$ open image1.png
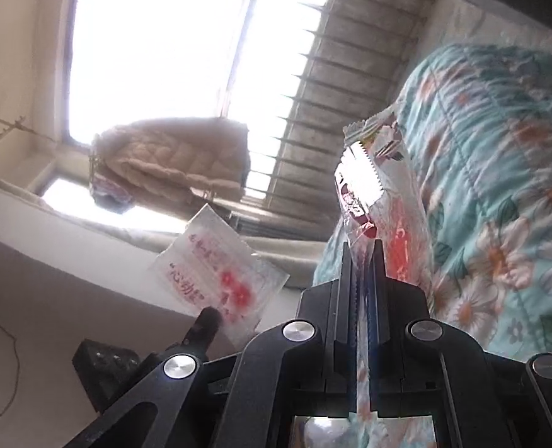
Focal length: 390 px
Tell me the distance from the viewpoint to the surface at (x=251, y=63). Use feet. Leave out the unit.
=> 7.5
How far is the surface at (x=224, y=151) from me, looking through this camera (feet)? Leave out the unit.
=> 6.9
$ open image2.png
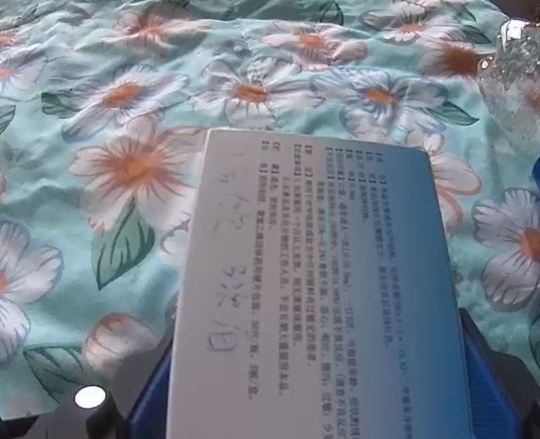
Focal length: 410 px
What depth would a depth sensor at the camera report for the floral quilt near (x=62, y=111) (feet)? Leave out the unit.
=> 0.6
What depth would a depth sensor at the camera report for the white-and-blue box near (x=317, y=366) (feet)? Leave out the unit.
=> 0.3
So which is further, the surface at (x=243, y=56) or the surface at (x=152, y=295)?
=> surface at (x=243, y=56)
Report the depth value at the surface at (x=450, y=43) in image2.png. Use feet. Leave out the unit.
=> 0.8
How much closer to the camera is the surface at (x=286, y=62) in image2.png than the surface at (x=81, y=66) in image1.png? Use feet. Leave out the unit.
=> 7.2
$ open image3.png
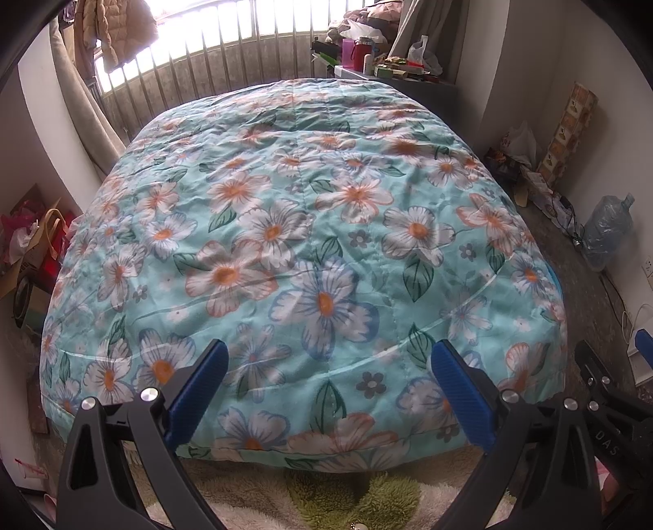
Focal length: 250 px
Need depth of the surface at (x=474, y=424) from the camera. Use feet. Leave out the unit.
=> 0.2
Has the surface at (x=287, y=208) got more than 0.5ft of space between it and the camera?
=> yes
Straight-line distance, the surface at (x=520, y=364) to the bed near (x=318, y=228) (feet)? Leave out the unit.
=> 0.7
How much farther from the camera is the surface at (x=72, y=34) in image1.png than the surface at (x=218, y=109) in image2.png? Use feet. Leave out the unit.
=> 6.8
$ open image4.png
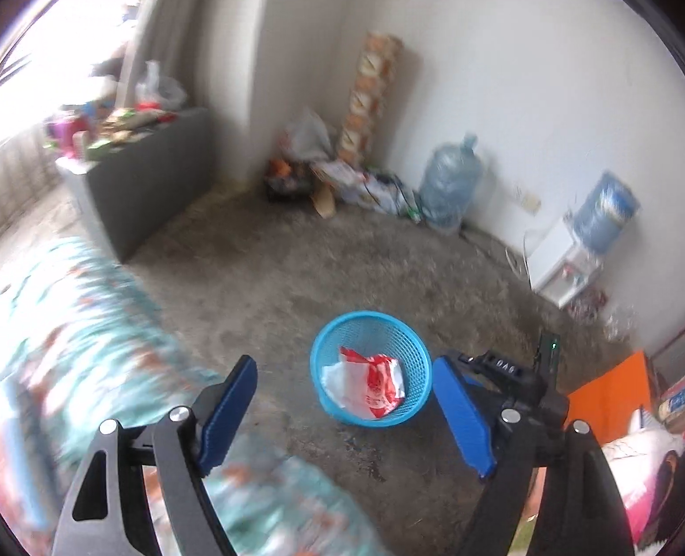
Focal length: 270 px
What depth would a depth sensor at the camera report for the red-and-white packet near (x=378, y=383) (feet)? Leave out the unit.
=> 2.0
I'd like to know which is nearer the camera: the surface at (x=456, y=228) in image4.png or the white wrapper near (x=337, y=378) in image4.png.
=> white wrapper near (x=337, y=378) in image4.png
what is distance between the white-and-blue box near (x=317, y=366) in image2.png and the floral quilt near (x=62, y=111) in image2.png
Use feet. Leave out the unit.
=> 0.6
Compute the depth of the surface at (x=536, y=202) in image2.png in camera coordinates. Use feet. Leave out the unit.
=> 0.6
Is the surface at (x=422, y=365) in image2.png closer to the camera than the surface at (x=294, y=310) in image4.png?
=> yes
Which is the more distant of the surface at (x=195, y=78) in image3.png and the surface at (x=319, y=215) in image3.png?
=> surface at (x=195, y=78) in image3.png
